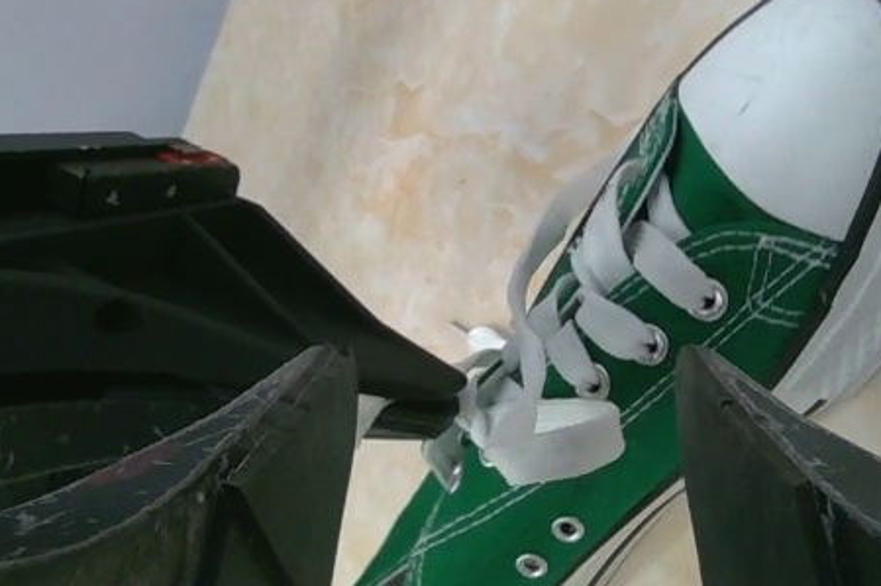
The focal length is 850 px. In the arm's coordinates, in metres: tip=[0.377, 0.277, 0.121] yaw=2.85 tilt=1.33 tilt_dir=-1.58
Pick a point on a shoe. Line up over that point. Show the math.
Shoe: at (777, 216)
Going straight down, the gripper lands at: (824, 415)
Gap right in the picture ≈ 0.020 m (as if seen from straight overhead; perspective puts the point's pixel left of the landing spot)
Gap up in the picture ≈ 0.036 m
Picture right, in the arm's axes = (cos(yaw), sin(yaw)) = (cos(2.85), sin(2.85)) = (-0.958, 0.287)
Picture up, in the arm's axes = (-sin(yaw), cos(yaw)) = (-0.287, -0.958)
Move = gap right × picture right + gap up × picture up = 0.020 × (-0.958, 0.287) + 0.036 × (-0.287, -0.958) = (-0.029, -0.029) m
Target = tip + move = (0.377, 0.277) + (-0.029, -0.029) = (0.348, 0.248) m
Distance to move = √((-0.029)² + (-0.029)²) = 0.041 m
Already lined up (within 0.02 m)? 0.041 ≥ 0.02, so no
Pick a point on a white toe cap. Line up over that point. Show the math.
White toe cap: at (789, 89)
Going straight down, the gripper lands at: (824, 415)
Gap right in the picture ≈ 0.028 m (as if seen from straight overhead; perspective puts the point's pixel left of the landing spot)
Gap up in the picture ≈ 0.065 m
Picture right, in the arm's axes = (cos(yaw), sin(yaw)) = (cos(2.85), sin(2.85)) = (-0.958, 0.287)
Picture up, in the arm's axes = (-sin(yaw), cos(yaw)) = (-0.287, -0.958)
Move = gap right × picture right + gap up × picture up = 0.028 × (-0.958, 0.287) + 0.065 × (-0.287, -0.958) = (-0.045, -0.054) m
Target = tip + move = (0.377, 0.277) + (-0.045, -0.054) = (0.332, 0.223) m
Distance to move = √((-0.045)² + (-0.054)²) = 0.070 m
Already lined up (within 0.02 m)? 0.070 ≥ 0.02, so no
